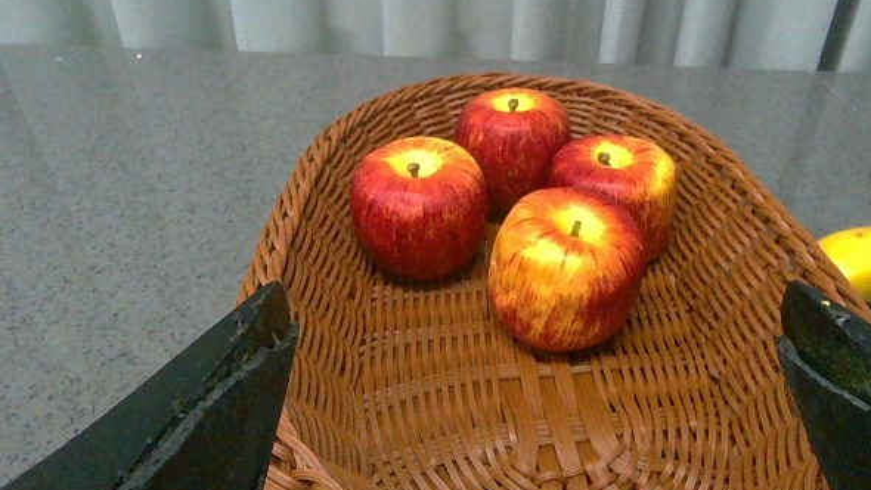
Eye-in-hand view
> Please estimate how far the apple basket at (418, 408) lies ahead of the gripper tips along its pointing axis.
About 8.4 cm.
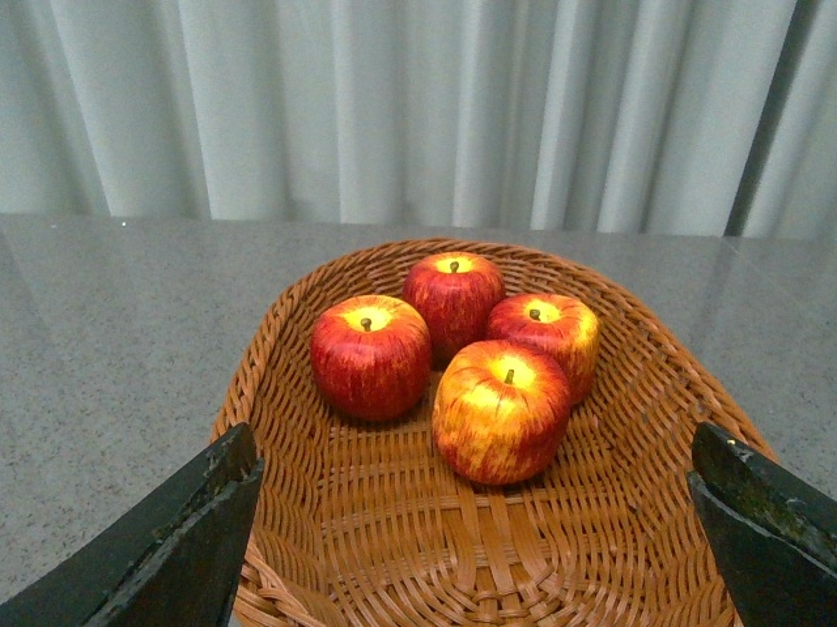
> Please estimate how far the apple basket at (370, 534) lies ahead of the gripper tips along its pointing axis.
About 8.4 cm.
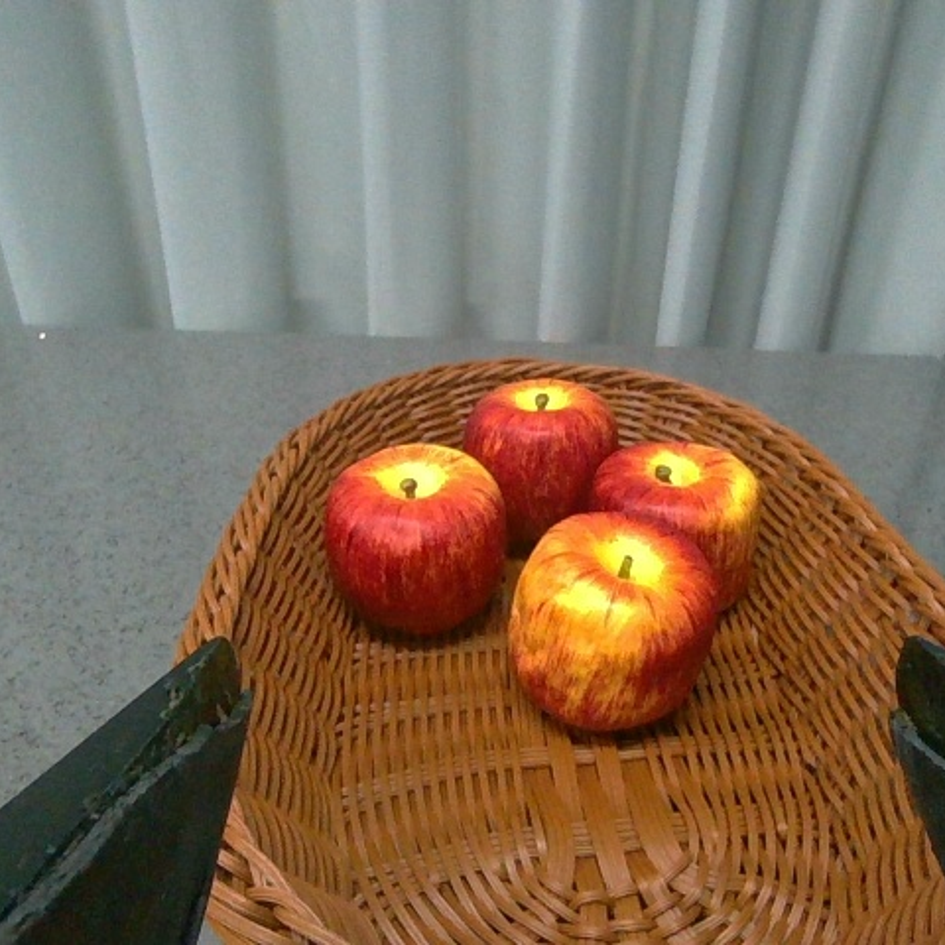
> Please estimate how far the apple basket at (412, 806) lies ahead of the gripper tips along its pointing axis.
About 8.4 cm.
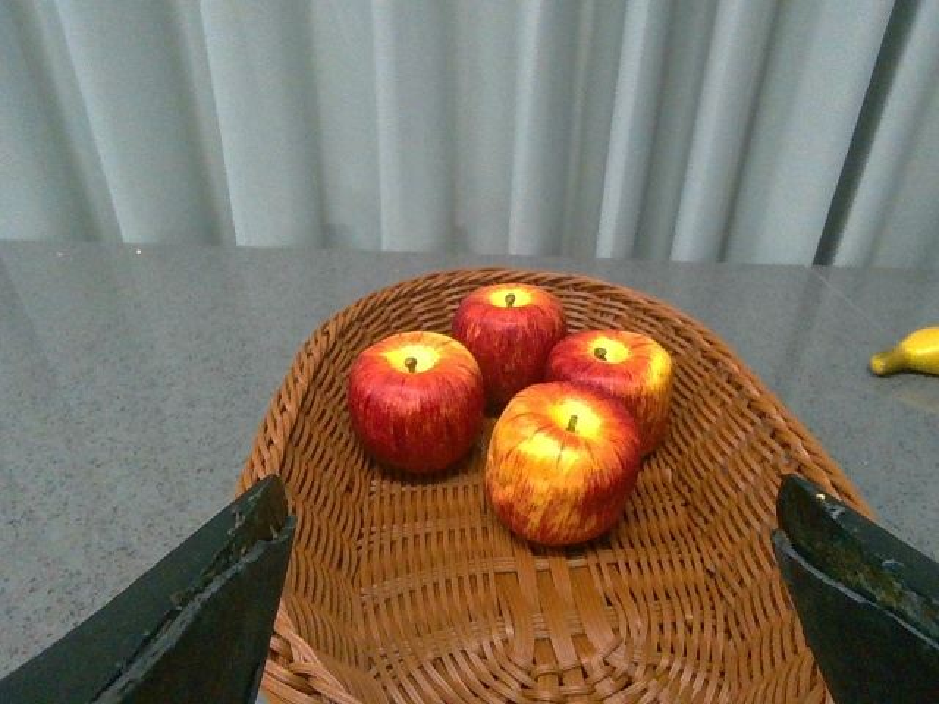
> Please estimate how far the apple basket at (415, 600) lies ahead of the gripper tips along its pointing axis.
About 8.4 cm.
